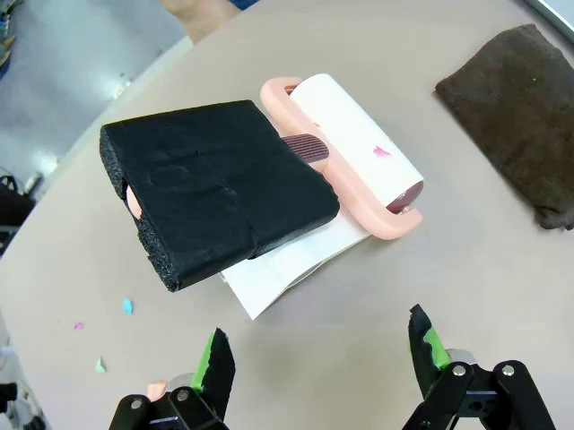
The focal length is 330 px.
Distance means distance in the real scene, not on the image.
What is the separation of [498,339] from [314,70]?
27.7cm

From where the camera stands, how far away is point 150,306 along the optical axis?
261mm

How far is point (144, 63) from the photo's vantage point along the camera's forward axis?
1.066 meters

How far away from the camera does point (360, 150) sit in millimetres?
191

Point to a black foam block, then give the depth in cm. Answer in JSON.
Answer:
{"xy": [216, 193], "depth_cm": 12.6}

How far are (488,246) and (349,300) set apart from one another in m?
0.118

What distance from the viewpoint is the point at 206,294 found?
0.833ft

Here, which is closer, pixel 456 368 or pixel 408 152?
pixel 456 368

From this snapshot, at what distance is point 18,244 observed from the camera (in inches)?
12.29

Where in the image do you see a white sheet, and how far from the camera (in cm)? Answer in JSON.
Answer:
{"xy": [277, 270], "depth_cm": 18.6}

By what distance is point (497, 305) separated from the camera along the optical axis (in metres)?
0.210

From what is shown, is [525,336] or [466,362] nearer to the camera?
[466,362]

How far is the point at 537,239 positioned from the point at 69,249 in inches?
17.45

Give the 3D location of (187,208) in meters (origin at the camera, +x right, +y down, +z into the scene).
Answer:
(-0.037, -0.004, 0.117)

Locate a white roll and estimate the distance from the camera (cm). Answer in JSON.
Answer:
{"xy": [353, 134], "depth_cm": 19.4}

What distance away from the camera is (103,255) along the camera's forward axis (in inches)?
11.02

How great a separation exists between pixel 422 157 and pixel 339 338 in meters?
0.155

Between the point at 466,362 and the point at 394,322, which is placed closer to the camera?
the point at 466,362

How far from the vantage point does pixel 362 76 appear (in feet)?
0.867

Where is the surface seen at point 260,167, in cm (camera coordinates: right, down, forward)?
(-1.2, -2.3, 14.3)
